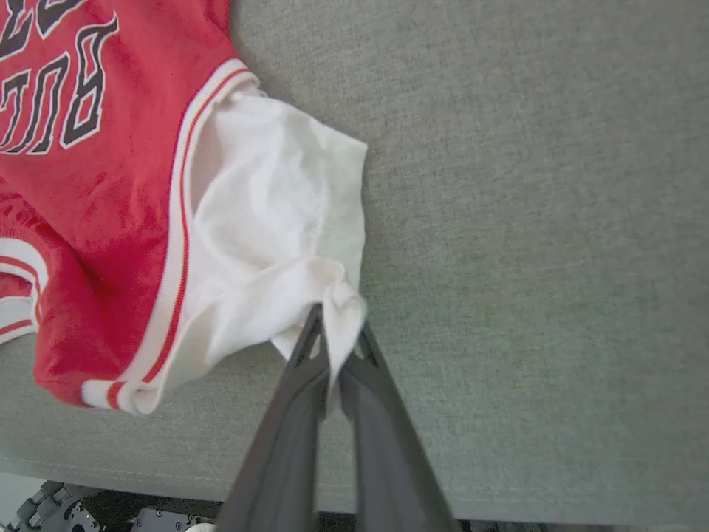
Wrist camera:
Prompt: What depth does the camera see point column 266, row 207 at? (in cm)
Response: About 15.0 cm

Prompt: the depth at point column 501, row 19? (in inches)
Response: About 6.1 in

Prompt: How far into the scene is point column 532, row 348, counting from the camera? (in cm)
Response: About 13.8 cm

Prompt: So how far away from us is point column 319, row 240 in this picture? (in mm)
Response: About 144 mm

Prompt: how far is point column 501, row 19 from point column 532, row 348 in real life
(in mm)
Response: About 133 mm

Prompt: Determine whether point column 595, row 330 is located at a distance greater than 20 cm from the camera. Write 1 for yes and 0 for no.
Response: 0

